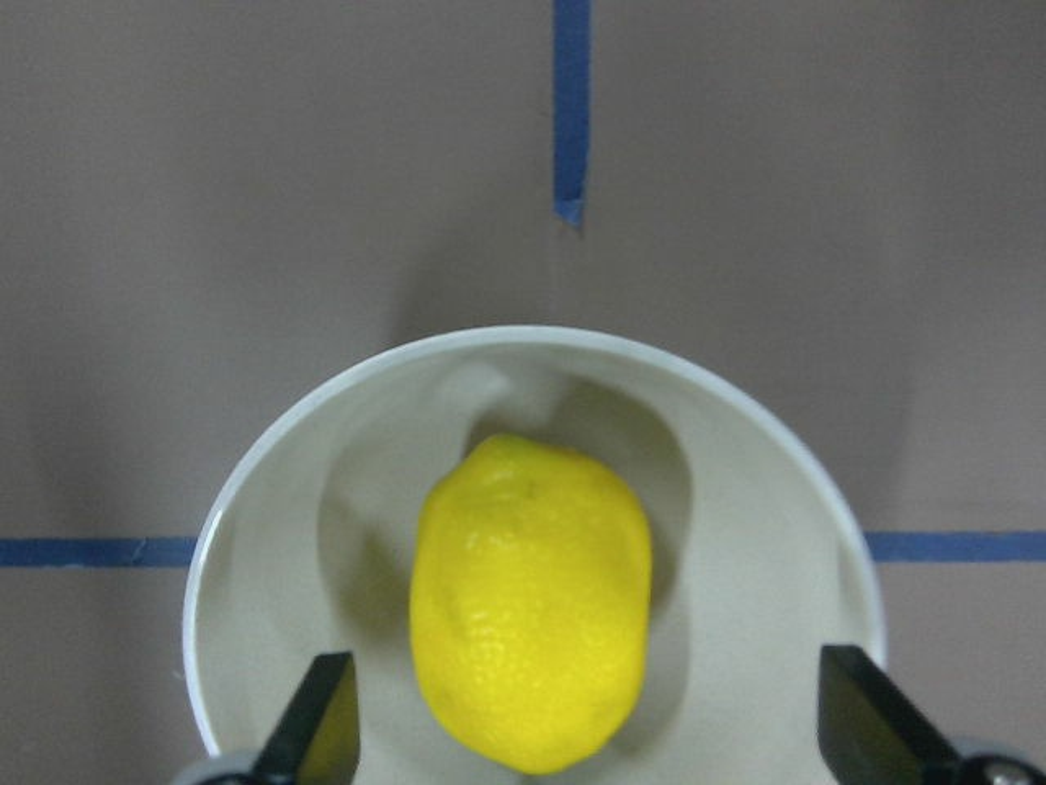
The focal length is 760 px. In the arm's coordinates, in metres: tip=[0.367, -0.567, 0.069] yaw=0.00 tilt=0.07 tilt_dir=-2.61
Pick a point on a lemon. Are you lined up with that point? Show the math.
Lemon: at (531, 556)
Where the gripper would land: (581, 640)
Gap right in the picture ≈ -0.011 m
Gap up in the picture ≈ 0.019 m
Picture right, in the arm's axes = (cos(yaw), sin(yaw)) = (cos(0.00), sin(0.00)) = (1.000, 0.000)
Picture up, in the arm's axes = (-sin(yaw), cos(yaw)) = (0.000, 1.000)
Move = gap right * picture right + gap up * picture up = -0.011 * (1.000, 0.000) + 0.019 * (0.000, 1.000) = (-0.011, 0.019) m
New position = tip + move = (0.367, -0.567) + (-0.011, 0.019) = (0.356, -0.548) m
Distance to move = sqrt((-0.011)^2 + 0.019^2) = 0.022 m
Lined up (within 0.02 m)? 0.022 >= 0.02, so no
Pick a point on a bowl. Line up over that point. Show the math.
Bowl: at (299, 573)
Where the gripper would land: (581, 640)
Gap right in the picture ≈ -0.074 m
Gap up in the picture ≈ 0.005 m
Picture right, in the arm's axes = (cos(yaw), sin(yaw)) = (cos(0.00), sin(0.00)) = (1.000, 0.000)
Picture up, in the arm's axes = (-sin(yaw), cos(yaw)) = (0.000, 1.000)
Move = gap right * picture right + gap up * picture up = -0.074 * (1.000, 0.000) + 0.005 * (0.000, 1.000) = (-0.074, 0.005) m
New position = tip + move = (0.367, -0.567) + (-0.074, 0.005) = (0.293, -0.562) m
Distance to move = sqrt((-0.074)^2 + 0.005^2) = 0.074 m
Lined up to begin with (within 0.02 m)? 0.074 >= 0.02, so no
